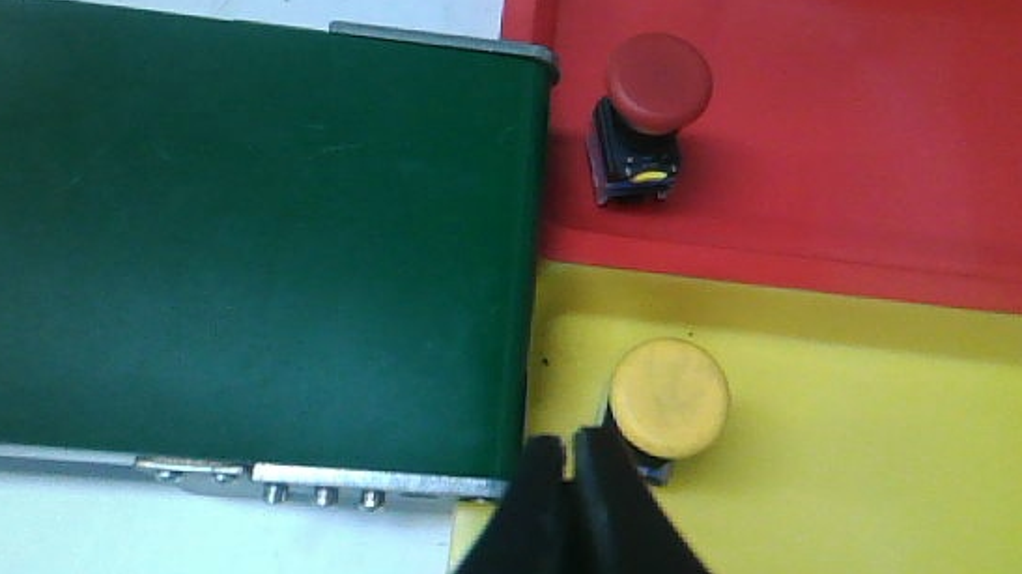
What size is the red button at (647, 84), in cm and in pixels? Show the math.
Real span ≈ 3.6 cm
Endpoints: (608, 84), (710, 84)
Span in the image = 710 - 608 = 102 px
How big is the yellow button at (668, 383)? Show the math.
Real span ≈ 3.6 cm
Endpoints: (668, 339), (668, 457)
Span in the image = 457 - 339 = 118 px
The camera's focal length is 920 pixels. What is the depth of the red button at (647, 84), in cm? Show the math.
Depth = focal length × real span / span in the image = 920 × 3.6 / 102 = 32.5 cm
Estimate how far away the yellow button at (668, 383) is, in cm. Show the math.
Depth = focal length × real span / span in the image = 920 × 3.6 / 118 = 28.1 cm
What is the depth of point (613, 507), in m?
0.09
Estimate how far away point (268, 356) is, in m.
0.28
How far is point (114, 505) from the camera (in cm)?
32.6
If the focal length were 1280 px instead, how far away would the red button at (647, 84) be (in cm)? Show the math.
Depth = focal length × real span / span in the image = 1280 × 3.6 / 102 = 45.2 cm
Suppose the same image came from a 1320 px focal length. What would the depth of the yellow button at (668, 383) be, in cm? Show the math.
Depth = focal length × real span / span in the image = 1320 × 3.6 / 118 = 40.3 cm
